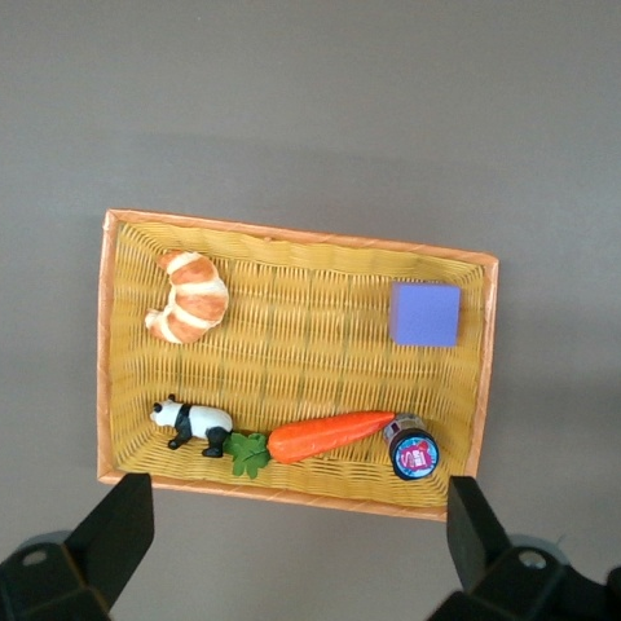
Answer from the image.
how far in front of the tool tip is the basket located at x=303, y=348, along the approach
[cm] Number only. 40.2
